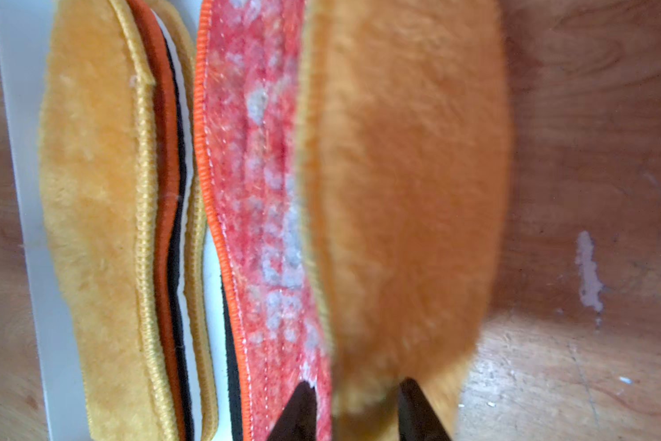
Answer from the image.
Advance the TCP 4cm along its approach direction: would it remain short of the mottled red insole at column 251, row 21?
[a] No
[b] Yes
[b]
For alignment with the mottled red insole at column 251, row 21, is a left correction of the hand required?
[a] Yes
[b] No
[a]
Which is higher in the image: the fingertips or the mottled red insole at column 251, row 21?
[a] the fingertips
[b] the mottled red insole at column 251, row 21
[b]
